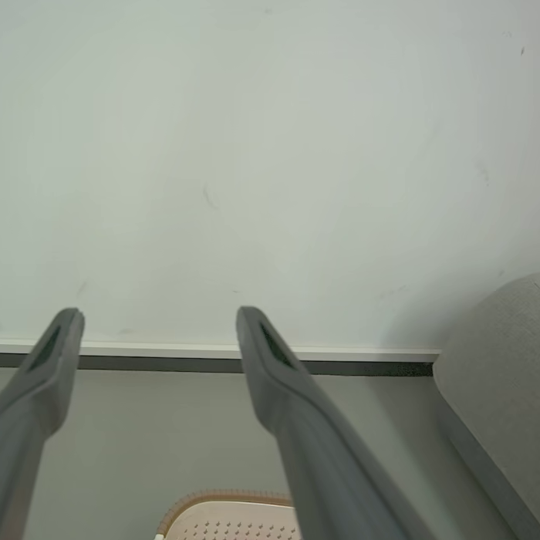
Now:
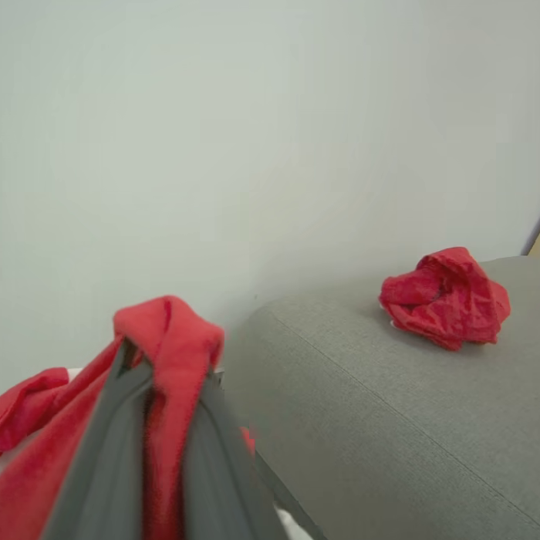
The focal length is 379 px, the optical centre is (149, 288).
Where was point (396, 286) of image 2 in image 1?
out of view
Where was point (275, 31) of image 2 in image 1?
out of view
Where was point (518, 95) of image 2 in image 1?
out of view
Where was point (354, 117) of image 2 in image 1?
out of view
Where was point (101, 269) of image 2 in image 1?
[325, 213]
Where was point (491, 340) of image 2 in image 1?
out of view
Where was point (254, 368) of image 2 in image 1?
[500, 348]
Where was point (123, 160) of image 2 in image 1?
[378, 89]
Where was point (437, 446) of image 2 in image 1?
out of view
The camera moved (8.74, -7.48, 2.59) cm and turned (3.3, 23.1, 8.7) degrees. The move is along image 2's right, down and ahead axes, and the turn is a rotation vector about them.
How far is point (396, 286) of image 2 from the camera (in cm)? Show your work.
In image 1: out of view, so can't triangulate
Depth ≈ 55.4 cm
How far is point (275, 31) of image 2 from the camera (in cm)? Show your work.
In image 1: out of view, so can't triangulate
Depth ≈ 58.8 cm
